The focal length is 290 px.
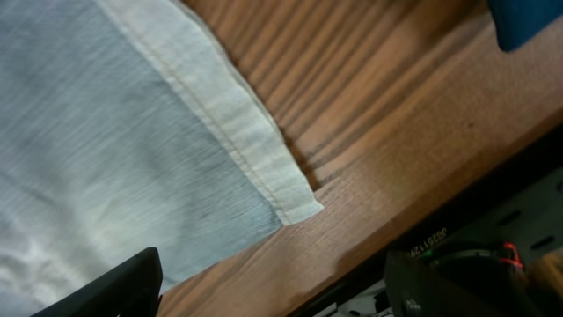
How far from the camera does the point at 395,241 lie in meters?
0.236

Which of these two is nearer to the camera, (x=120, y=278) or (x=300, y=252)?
(x=120, y=278)

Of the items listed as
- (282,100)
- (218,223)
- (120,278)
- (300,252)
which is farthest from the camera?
(300,252)

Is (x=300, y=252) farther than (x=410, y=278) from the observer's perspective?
Yes

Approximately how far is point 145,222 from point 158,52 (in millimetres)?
140

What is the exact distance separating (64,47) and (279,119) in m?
0.127

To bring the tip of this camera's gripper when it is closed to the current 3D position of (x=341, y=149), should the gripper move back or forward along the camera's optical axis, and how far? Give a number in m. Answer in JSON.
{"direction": "forward", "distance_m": 0.093}

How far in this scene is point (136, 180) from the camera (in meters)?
0.208

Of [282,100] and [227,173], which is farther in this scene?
[227,173]

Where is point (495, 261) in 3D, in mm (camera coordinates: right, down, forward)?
(141, 68, 183)

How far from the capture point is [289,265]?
25.9cm

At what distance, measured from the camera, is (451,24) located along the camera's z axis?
0.470 ft

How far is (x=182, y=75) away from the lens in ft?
0.533

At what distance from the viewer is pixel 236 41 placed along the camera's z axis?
0.504 feet

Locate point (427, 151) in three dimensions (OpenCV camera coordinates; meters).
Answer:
(0.097, -0.004, 0.186)

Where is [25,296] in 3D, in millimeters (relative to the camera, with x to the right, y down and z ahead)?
(-258, 142, 289)

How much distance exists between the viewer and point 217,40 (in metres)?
0.154

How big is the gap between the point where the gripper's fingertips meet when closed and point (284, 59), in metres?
0.109

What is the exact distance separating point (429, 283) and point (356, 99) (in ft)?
0.389

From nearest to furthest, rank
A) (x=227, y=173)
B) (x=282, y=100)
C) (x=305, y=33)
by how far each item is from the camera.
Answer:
(x=305, y=33), (x=282, y=100), (x=227, y=173)

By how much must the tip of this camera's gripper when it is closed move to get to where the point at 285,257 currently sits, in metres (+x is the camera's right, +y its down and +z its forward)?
(0.006, 0.054, 0.159)

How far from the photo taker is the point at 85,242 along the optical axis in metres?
0.249

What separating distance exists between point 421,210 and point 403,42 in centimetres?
12.7

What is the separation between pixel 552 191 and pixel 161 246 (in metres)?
0.283

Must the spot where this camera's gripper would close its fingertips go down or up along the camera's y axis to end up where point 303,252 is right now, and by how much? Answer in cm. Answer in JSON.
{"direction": "down", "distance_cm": 4.8}

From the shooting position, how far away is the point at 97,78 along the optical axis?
166mm

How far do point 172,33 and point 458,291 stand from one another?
16.1 centimetres
